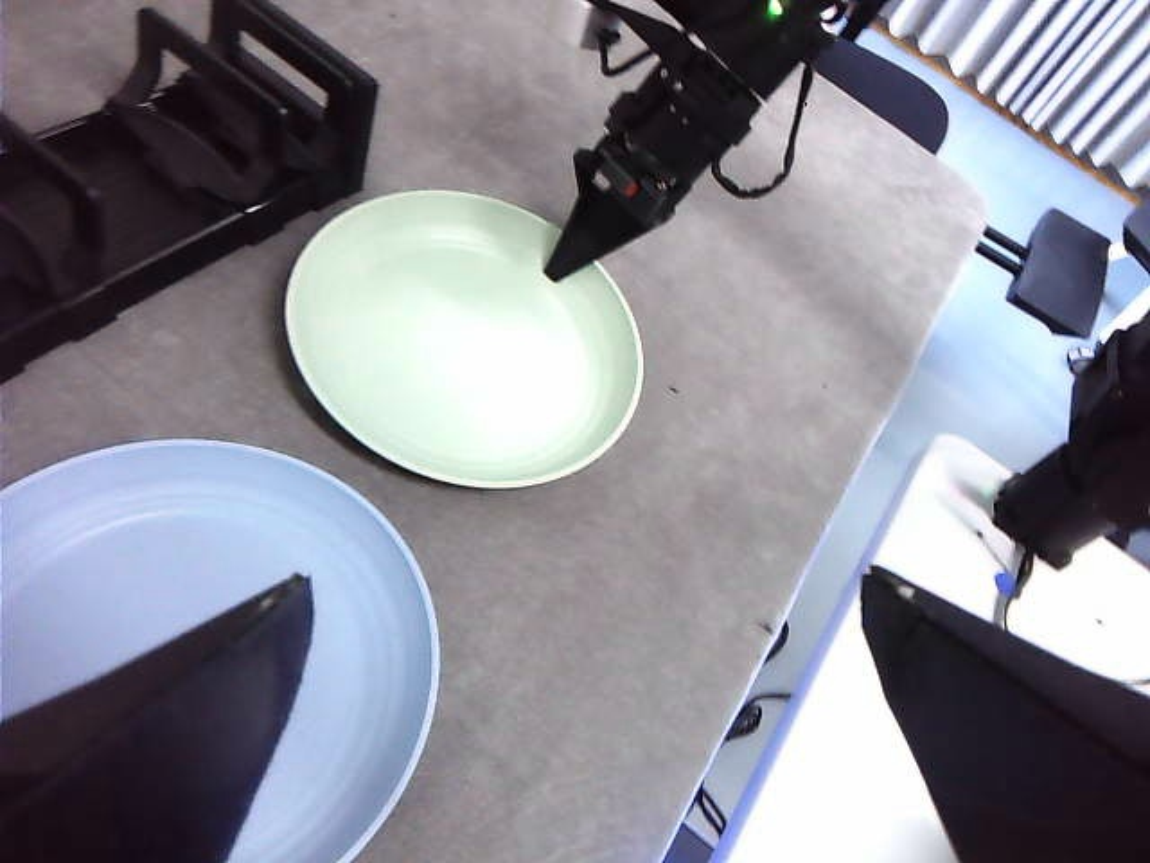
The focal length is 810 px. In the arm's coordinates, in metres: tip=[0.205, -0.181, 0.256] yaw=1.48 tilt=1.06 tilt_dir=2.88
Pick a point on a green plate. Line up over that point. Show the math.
Green plate: pixel (489, 376)
Going straight down, the gripper lands: below the picture
Error right in the picture ≈ 0.012 m
Error up in the picture ≈ 0.260 m
Picture right, in the arm's axes = (cos(yaw), sin(yaw)) = (cos(1.48), sin(1.48)) = (0.091, 0.996)
Picture up, in the arm's axes = (-sin(yaw), cos(yaw)) = (-0.996, 0.091)
Move = error right · picture right + error up · picture up = 0.012 · (0.091, 0.996) + 0.260 · (-0.996, 0.091) = (-0.258, 0.036) m
New position = tip + move = (0.205, -0.181) + (-0.258, 0.036) = (-0.053, -0.145) m
Distance to move = √((-0.258)² + 0.036²) = 0.260 m
Lined up before moving (within 0.02 m)? 0.260 ≥ 0.02, so no
